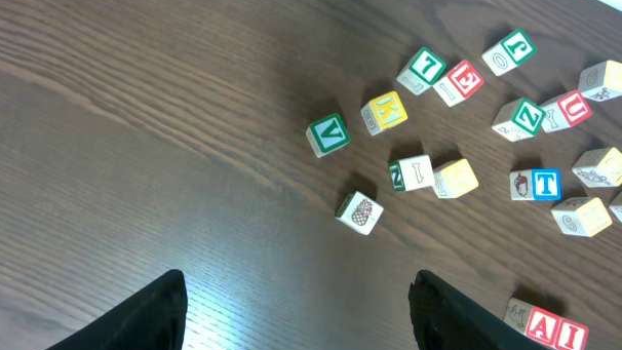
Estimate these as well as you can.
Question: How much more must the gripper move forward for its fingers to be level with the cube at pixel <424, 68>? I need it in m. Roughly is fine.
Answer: 0.26 m

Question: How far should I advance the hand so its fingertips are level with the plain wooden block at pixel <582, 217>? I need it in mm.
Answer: 203 mm

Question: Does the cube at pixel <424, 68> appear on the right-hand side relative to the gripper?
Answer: yes

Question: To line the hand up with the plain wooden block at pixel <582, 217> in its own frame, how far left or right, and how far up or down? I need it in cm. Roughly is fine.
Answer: right by 28 cm, down by 11 cm

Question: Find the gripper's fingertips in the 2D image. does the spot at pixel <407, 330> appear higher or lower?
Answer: lower

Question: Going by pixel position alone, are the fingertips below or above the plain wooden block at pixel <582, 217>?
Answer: below

